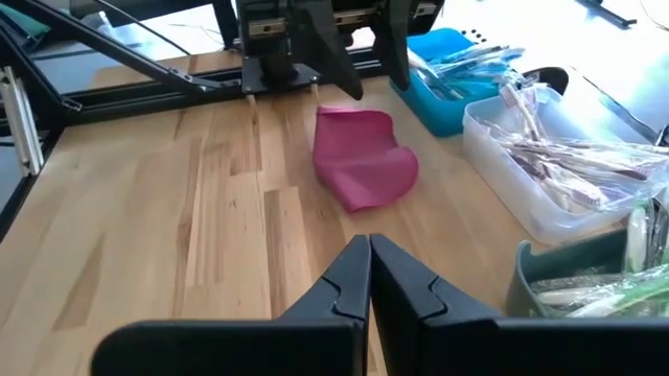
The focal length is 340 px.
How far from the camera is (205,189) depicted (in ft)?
1.44

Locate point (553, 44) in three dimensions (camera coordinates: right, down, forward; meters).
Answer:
(1.441, -0.977, 2.292)

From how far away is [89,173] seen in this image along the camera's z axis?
470 mm

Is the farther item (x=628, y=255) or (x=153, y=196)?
(x=153, y=196)

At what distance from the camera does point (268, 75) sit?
0.56 meters

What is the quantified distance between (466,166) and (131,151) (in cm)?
47.6

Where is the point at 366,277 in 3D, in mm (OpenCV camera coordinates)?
(5, 20, 74)

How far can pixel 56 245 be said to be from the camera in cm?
39.2

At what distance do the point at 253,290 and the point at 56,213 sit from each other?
291 mm

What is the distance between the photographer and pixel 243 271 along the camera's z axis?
359mm

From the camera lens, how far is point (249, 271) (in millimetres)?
358

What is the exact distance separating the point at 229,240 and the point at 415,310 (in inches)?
14.00

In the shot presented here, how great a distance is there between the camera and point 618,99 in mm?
1854

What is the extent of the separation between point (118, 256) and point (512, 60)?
0.54 meters

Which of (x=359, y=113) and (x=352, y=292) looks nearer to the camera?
(x=352, y=292)

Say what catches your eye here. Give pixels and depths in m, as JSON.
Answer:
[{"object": "blue bin", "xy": [450, 73], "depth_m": 0.498}, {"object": "pouch", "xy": [361, 157], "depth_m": 0.435}]

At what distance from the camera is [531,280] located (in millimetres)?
306

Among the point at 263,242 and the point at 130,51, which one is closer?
the point at 263,242
